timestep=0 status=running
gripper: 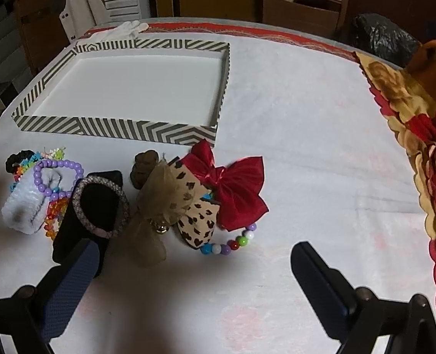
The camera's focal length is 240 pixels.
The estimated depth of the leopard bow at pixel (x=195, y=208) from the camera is 192 mm.
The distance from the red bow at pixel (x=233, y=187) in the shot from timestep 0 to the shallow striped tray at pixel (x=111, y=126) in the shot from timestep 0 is 166 mm.
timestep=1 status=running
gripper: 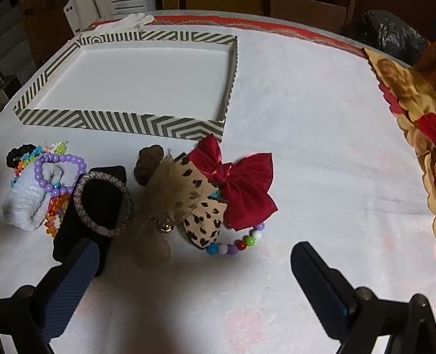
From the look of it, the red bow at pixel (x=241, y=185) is 223 mm from the camera.
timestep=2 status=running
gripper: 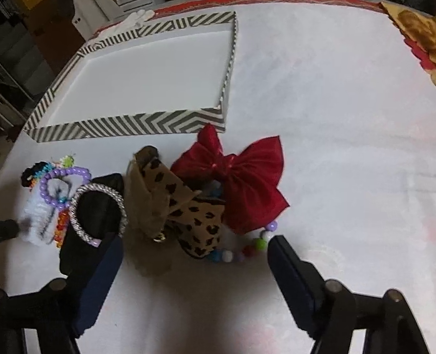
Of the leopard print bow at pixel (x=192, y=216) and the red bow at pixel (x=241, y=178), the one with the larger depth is the red bow.
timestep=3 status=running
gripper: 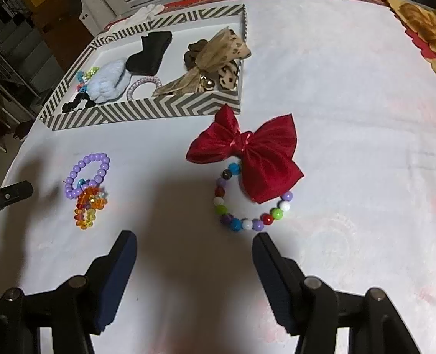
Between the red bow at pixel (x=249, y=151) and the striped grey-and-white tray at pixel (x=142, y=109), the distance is 140 mm.
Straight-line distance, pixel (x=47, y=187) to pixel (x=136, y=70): 219 mm.
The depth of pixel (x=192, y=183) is 224 mm.
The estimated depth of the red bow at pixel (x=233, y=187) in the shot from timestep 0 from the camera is 234 mm.
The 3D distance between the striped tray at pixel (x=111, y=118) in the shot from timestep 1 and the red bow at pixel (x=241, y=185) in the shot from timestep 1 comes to 170 mm.
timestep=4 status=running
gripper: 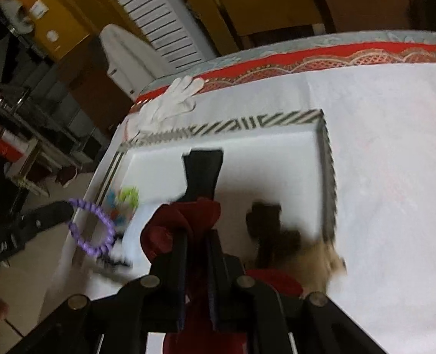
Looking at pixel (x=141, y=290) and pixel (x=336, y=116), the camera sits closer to pixel (x=141, y=290).
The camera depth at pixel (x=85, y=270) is 311 mm.
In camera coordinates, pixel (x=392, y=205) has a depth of 191 mm.
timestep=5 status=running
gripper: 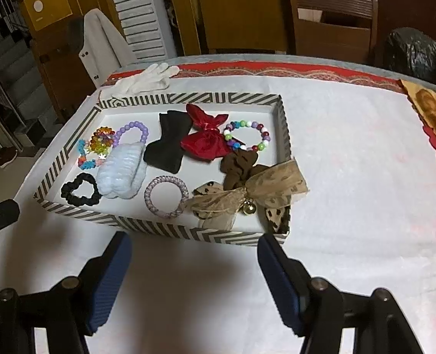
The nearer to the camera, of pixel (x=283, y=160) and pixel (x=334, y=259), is pixel (x=334, y=259).
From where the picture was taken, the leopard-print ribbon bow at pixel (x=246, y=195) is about 229 mm away.
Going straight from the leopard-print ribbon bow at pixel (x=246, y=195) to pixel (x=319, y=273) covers 113 mm.
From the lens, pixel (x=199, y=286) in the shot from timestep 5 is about 214 mm away.
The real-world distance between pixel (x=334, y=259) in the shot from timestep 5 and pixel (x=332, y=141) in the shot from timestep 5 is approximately 179 mm.
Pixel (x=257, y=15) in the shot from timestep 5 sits 760 mm from the camera.
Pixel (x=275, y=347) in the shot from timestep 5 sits 169 mm from the camera.
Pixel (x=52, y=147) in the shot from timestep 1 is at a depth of 252 mm.
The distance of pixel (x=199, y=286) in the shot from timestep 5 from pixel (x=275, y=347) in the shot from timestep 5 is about 98 mm.
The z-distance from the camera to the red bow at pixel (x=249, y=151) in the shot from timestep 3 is 205 mm.
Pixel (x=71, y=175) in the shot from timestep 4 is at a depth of 2086 mm.
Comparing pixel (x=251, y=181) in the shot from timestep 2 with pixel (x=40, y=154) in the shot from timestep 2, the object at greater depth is pixel (x=40, y=154) in the shot from timestep 2.
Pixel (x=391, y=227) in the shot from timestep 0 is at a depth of 240 mm.
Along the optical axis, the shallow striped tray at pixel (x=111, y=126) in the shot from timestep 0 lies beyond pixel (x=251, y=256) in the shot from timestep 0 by 46 mm.
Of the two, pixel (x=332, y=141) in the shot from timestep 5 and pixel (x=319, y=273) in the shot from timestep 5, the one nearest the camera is pixel (x=319, y=273) in the shot from timestep 5.
